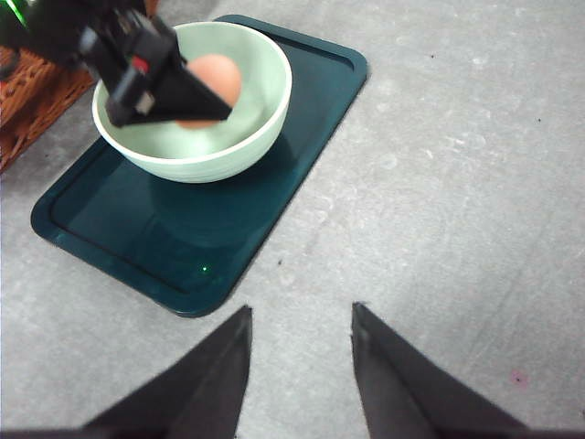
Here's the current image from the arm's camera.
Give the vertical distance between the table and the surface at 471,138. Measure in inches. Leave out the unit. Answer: 0.0
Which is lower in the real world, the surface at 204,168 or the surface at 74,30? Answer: surface at 204,168
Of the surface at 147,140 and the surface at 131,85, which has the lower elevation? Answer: surface at 147,140
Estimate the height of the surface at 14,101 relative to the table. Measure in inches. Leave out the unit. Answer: 2.5
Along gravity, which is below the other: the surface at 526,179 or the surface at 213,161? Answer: surface at 526,179
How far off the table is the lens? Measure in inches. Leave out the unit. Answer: 10.1
